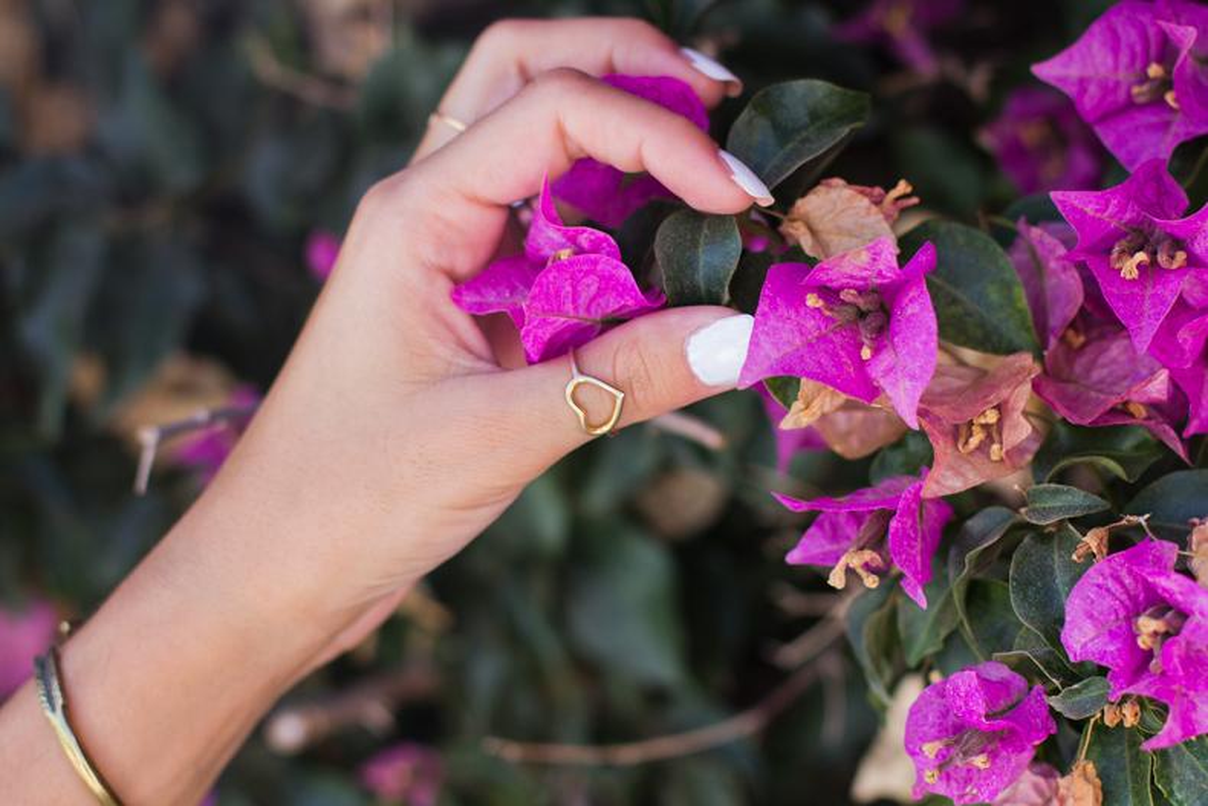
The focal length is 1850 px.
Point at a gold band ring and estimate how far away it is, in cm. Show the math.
Pixel: (578, 409)
Edge pixels: (569, 354), (612, 430)
Span in the image = √((612 − 569)² + (430 − 354)²) = 87 px
Real span ≈ 1.9 cm
Distance = focal length × real span / span in the image = 1850 × 1.9 / 87 = 40.4 cm
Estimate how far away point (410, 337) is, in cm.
43.2
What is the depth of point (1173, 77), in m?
0.388
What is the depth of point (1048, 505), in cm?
36.5
